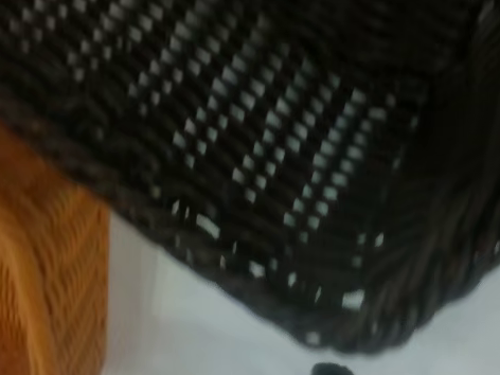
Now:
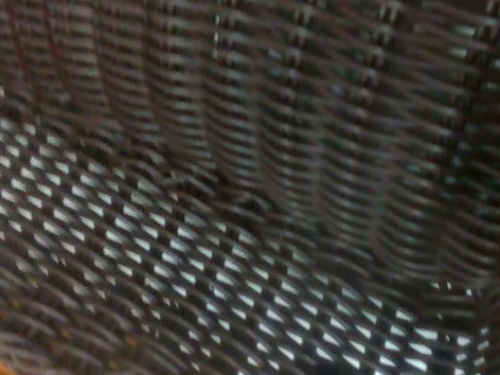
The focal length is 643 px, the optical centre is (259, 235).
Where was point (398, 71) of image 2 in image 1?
out of view
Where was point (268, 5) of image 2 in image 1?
out of view
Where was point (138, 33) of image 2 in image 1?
out of view
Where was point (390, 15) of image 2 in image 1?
out of view
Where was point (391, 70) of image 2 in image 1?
out of view
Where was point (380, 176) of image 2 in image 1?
out of view
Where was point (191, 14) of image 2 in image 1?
out of view
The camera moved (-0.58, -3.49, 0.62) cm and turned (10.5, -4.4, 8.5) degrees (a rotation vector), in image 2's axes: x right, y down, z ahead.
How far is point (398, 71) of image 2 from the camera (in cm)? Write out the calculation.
Match in image 1: out of view, so can't triangulate
Depth: about 18.3 cm
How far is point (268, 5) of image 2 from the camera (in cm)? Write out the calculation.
Match in image 1: out of view, so can't triangulate
Depth: about 19.2 cm
